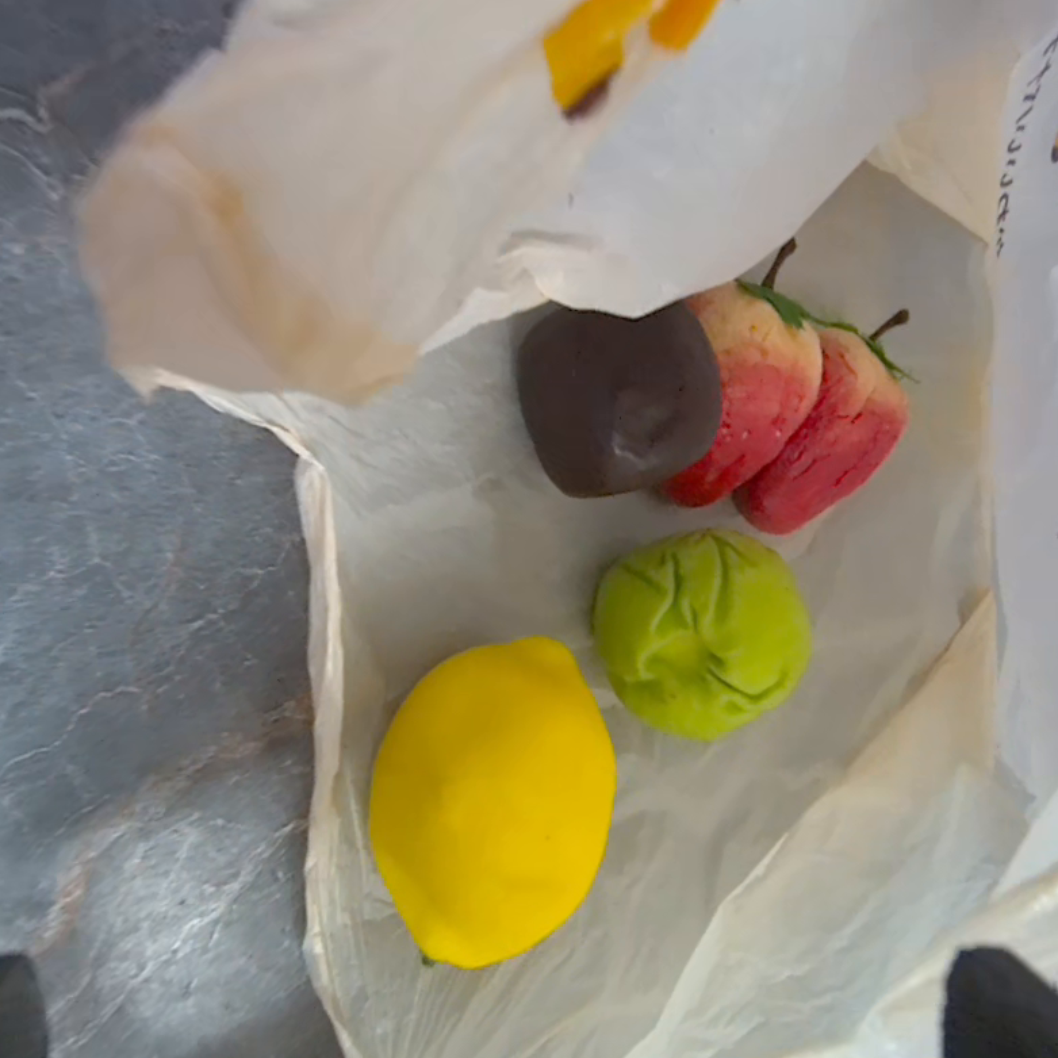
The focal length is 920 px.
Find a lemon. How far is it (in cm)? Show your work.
Position in the image: (498, 771)
Edge pixels: (372, 845), (614, 758)
Apparent span = √((614 - 372)² + (845 - 758)²) = 257 px
Physical span ≈ 7.1 cm
Distance = focal length · physical span / apparent span = 920 · 7.1 / 257 = 25.4 cm
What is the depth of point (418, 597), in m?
0.283
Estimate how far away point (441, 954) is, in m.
0.254
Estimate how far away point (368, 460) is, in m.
0.271
